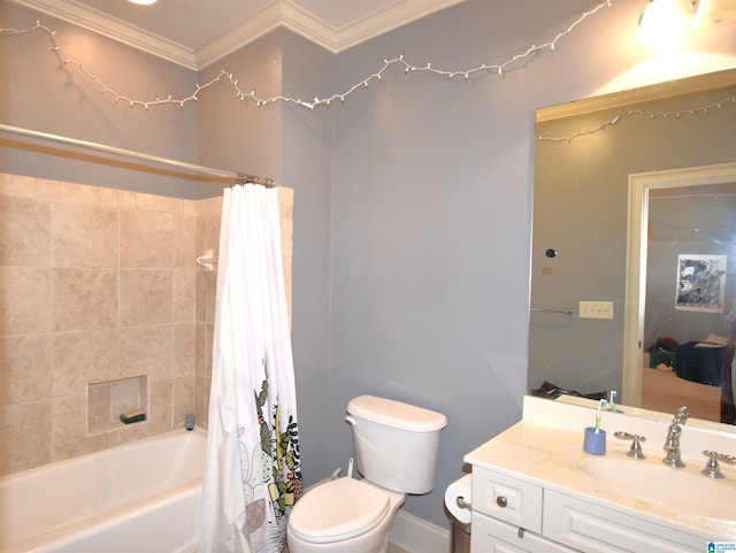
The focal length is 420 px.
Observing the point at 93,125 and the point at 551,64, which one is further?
the point at 93,125

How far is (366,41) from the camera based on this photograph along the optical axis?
2.34 m

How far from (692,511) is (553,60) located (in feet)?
5.41

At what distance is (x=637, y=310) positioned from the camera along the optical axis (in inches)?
61.4

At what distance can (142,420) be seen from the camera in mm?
2424

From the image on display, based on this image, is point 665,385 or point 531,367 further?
point 531,367

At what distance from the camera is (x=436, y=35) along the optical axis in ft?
6.77

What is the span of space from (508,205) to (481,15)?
2.90 feet

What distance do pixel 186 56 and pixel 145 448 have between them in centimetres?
234

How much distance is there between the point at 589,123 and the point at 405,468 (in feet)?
5.44

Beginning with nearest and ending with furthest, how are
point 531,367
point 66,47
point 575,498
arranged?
point 575,498, point 531,367, point 66,47

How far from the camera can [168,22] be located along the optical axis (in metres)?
2.31

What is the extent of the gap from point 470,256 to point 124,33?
2.26 metres

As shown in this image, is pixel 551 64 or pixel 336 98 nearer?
pixel 551 64

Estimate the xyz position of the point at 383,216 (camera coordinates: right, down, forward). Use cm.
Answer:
(8, -32, 227)

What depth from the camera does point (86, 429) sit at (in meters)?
2.21

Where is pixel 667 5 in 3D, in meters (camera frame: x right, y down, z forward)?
(1.01, -0.91, 1.42)

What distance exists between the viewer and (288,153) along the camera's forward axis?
227 cm

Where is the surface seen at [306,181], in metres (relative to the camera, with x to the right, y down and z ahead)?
(-0.34, -0.53, 2.37)

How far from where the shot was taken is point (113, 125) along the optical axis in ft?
7.81

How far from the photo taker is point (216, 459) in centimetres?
183

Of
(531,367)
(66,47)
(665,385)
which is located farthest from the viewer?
(66,47)

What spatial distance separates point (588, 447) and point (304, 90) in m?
2.16
